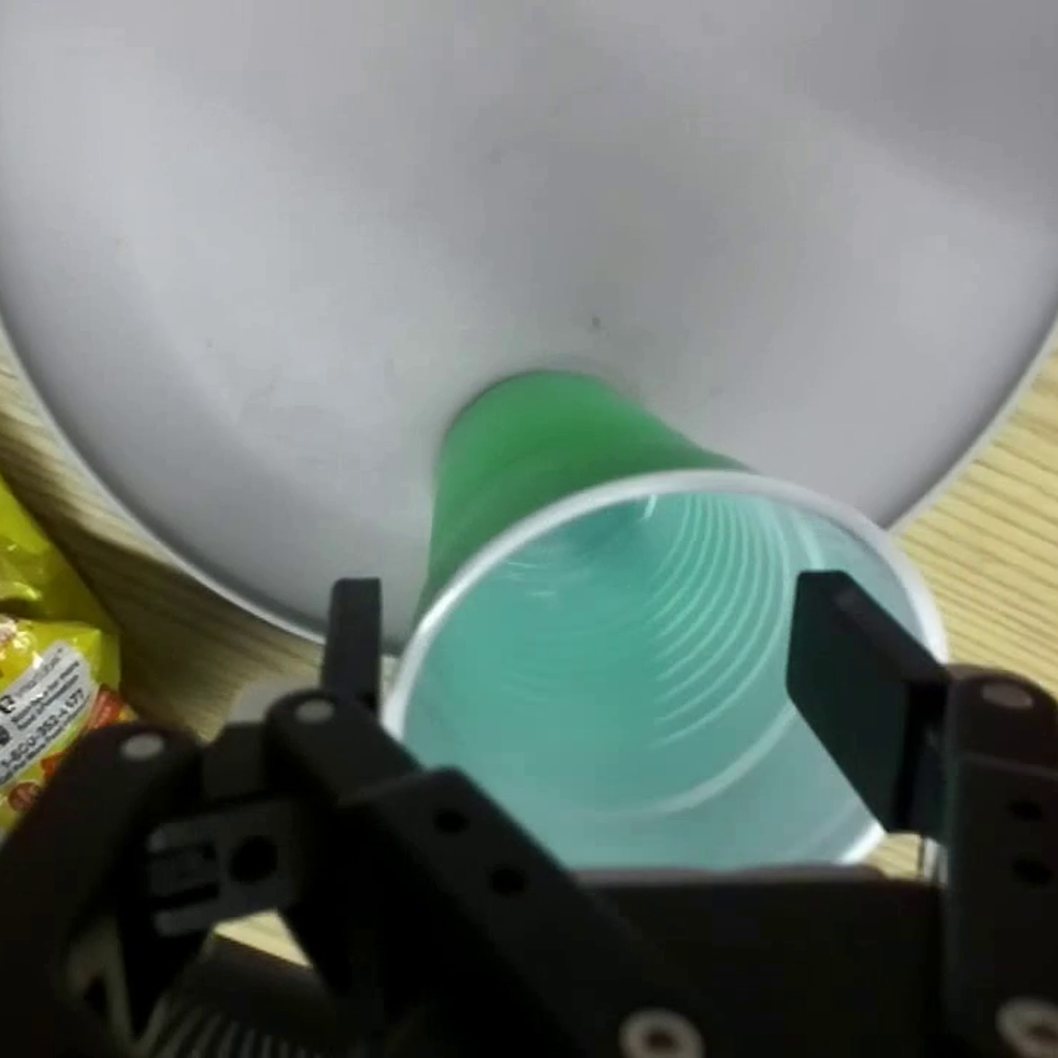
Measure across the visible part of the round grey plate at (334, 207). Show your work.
Real span ≈ 25.4 cm
Opposite edges: (2, 322), (1055, 322)
Apparent span = 1055 − 2 = 1053 px
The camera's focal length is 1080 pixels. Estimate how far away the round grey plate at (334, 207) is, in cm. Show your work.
Depth = focal length × real span / apparent span = 1080 × 25.4 / 1053 = 26.1 cm
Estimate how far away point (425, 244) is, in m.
0.258
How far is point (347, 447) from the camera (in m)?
0.276
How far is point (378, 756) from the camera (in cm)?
11.3
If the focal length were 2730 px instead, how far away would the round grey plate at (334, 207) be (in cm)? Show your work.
Depth = focal length × real span / apparent span = 2730 × 25.4 / 1053 = 65.9 cm
